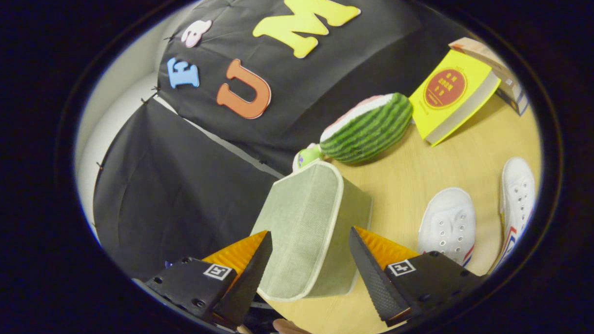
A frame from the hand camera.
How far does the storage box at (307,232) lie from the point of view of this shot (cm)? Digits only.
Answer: 21.8
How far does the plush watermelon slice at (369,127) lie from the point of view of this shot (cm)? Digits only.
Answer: 32.2
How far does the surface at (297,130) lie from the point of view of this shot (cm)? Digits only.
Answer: 75.5
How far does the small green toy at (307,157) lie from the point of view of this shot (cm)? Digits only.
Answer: 52.6
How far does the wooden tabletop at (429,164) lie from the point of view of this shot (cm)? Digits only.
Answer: 23.6
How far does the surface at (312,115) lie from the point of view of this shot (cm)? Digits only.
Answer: 65.4
